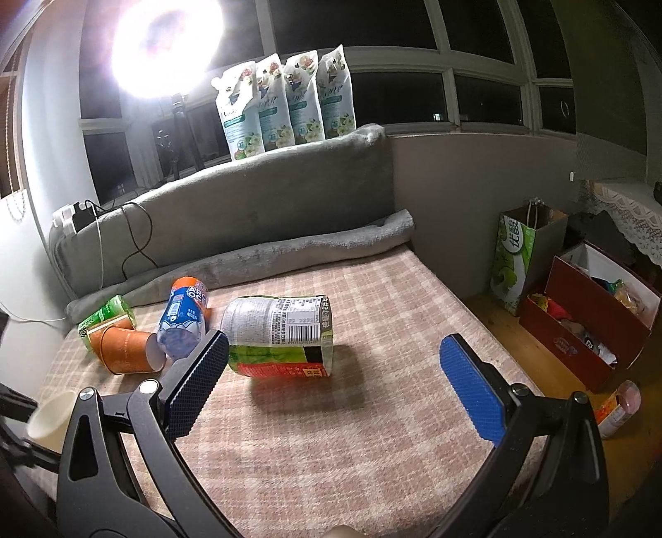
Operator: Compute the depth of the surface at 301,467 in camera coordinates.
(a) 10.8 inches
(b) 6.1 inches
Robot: b
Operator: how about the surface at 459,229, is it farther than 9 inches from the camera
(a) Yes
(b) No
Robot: a
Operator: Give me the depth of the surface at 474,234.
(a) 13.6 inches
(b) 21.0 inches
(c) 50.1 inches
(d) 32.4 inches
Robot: b
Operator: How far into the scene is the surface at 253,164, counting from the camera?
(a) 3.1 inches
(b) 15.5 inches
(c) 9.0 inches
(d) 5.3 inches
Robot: b
